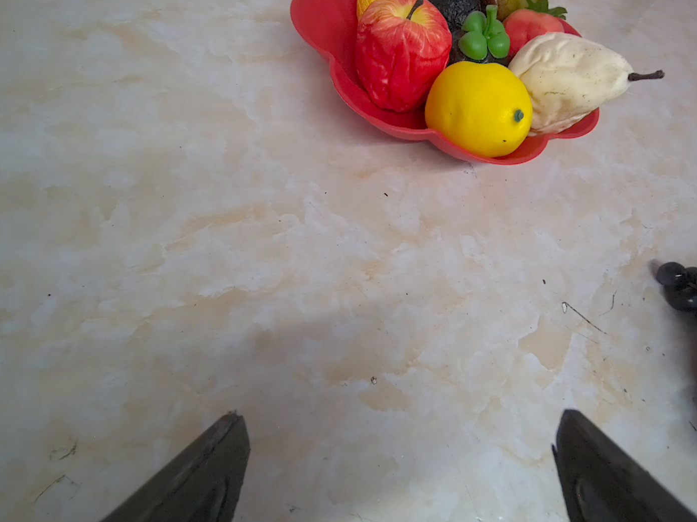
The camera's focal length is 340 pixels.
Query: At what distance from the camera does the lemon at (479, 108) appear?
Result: 0.198 meters
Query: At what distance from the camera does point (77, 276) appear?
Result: 0.204 meters
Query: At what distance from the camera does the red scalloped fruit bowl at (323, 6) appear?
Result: 0.258 meters
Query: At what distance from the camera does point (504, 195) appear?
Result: 0.254 meters
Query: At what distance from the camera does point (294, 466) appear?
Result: 0.176 meters
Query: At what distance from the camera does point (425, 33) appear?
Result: 0.220 meters
